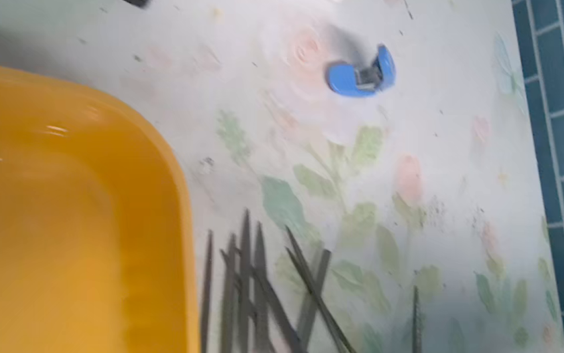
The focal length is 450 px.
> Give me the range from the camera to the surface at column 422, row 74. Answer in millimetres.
I'd say 482mm.
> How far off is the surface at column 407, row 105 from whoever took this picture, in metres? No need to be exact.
0.45m, roughly.
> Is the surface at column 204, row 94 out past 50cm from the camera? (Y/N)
N
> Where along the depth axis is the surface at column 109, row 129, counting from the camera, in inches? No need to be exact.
Depth: 8in.
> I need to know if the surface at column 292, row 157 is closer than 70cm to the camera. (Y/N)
Y
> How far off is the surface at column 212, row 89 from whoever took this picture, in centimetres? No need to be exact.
I'd estimate 31cm.
